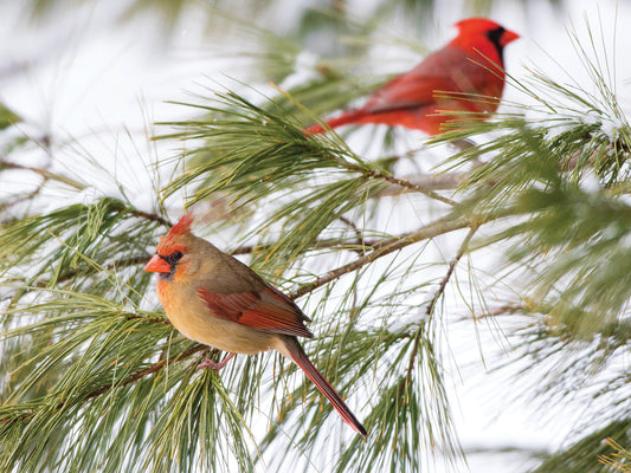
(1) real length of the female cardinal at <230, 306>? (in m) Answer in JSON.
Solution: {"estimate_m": 0.195}
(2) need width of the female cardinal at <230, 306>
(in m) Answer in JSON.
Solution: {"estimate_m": 0.076}
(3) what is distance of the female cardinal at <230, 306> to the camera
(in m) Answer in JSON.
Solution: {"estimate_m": 0.810}
